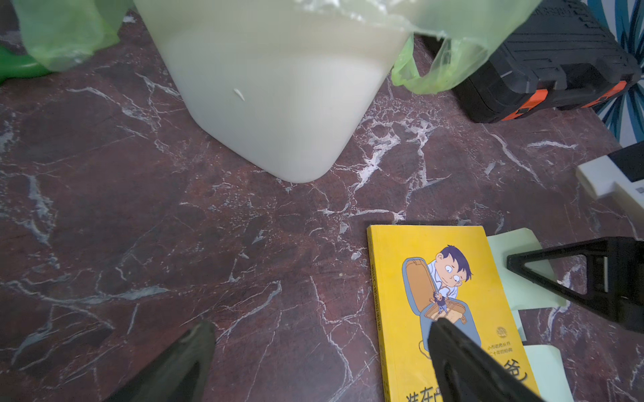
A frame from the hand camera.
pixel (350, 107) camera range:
15.2 cm
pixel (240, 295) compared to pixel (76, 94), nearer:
pixel (240, 295)
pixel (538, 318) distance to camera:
27.5 cm
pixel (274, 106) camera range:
15.0 cm
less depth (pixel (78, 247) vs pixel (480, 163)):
pixel (78, 247)
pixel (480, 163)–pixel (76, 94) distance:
52.3 cm
